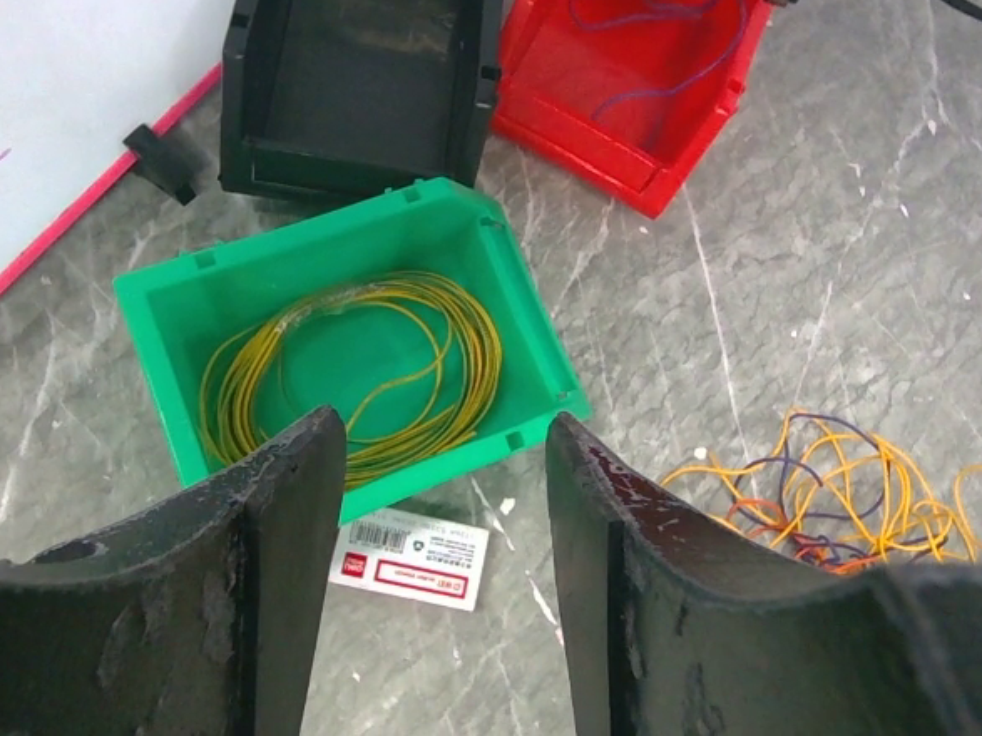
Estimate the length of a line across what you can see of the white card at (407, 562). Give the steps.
Actual size ≈ 3.7 cm
Edges: (401, 596), (418, 514)
Size in the image = √((418 - 401)² + (596 - 514)²) = 84 px
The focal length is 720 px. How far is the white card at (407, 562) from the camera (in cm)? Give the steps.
Distance = focal length · actual size / size in the image = 720 · 3.7 / 84 = 31.7 cm
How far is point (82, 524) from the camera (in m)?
0.321
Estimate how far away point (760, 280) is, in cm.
43.0
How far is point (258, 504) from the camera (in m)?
0.094
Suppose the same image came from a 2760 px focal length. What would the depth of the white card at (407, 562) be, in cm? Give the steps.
Distance = focal length · actual size / size in the image = 2760 · 3.7 / 84 = 121.6 cm
